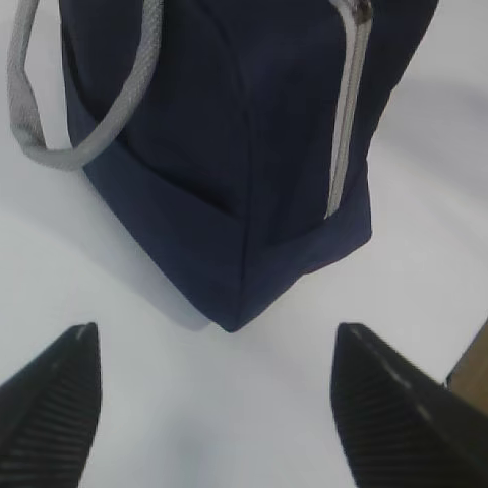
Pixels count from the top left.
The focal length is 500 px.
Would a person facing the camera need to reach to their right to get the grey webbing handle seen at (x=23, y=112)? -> Yes.
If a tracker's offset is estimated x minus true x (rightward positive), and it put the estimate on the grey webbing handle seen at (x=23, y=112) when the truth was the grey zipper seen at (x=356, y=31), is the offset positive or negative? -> Negative.
